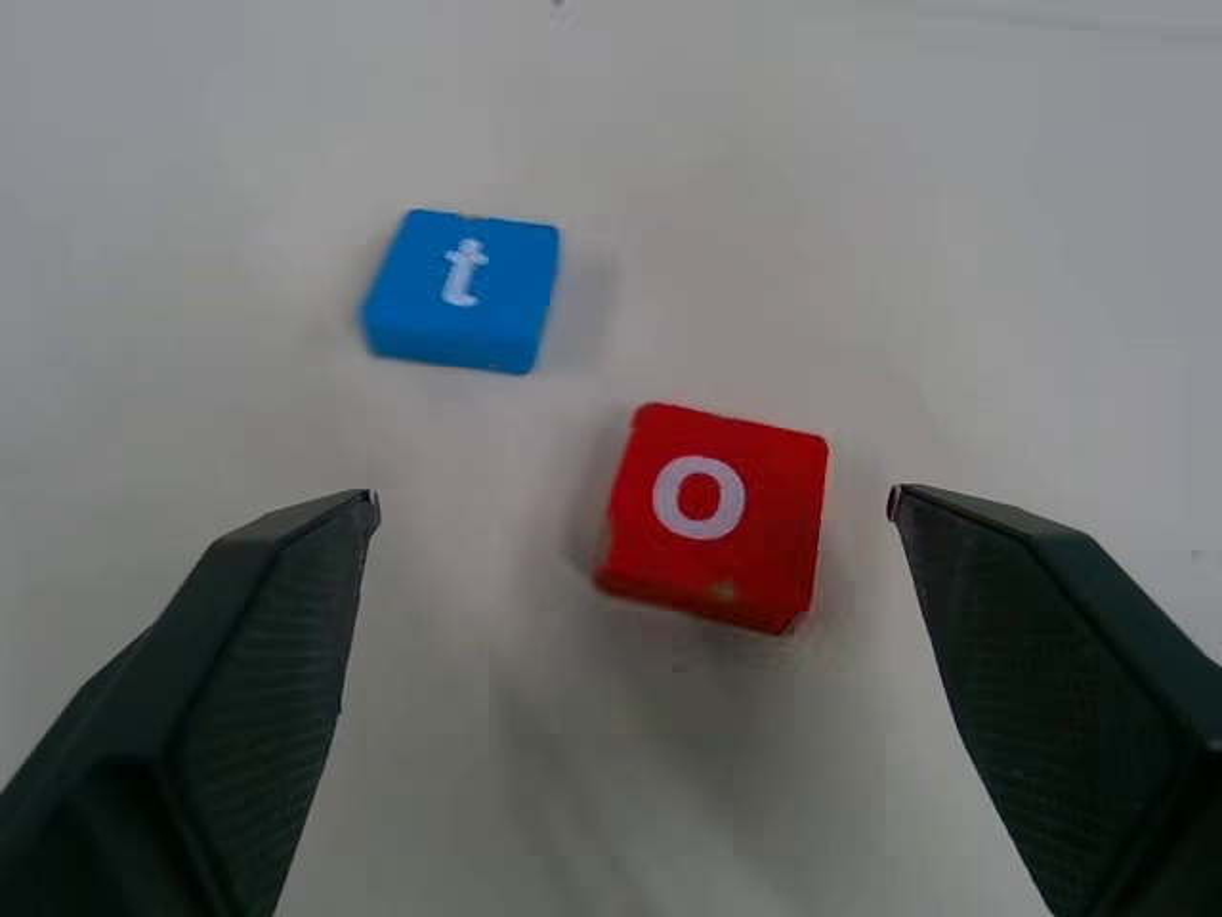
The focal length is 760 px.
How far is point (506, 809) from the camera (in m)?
0.103
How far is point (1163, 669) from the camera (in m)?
0.060
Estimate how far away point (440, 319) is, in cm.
13.5
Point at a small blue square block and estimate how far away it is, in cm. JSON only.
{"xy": [461, 297], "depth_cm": 13.8}
